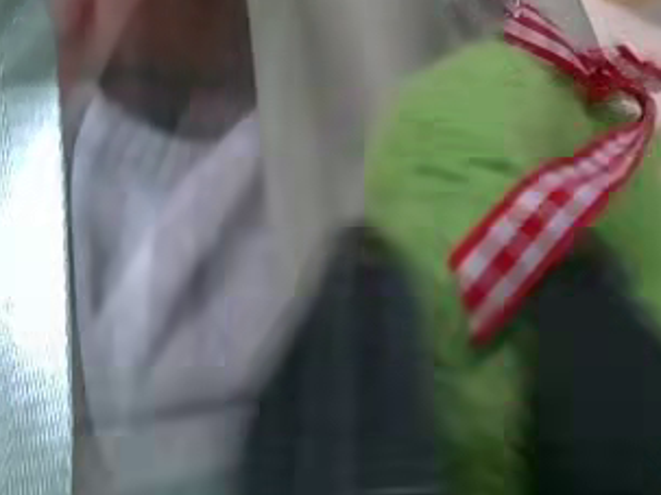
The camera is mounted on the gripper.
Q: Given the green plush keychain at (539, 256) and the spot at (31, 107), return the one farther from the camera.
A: The spot at (31, 107).
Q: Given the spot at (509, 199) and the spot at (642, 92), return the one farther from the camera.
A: The spot at (642, 92).
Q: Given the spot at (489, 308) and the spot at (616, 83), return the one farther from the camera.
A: The spot at (616, 83).
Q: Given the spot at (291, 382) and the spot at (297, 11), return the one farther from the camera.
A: The spot at (297, 11).
